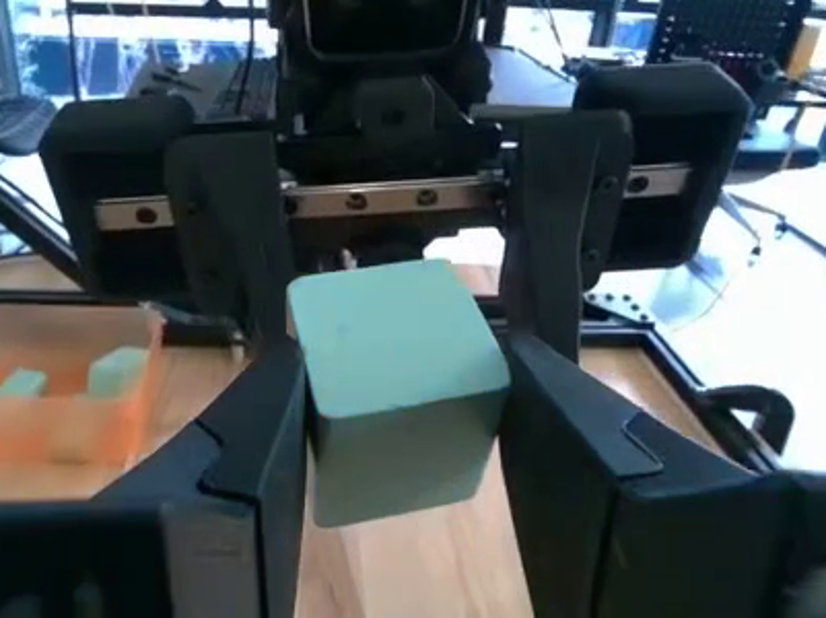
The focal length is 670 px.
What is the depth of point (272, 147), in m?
0.173
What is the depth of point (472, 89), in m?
0.203
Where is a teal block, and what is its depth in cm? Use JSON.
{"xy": [408, 378], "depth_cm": 9.1}
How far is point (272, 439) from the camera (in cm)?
7.3
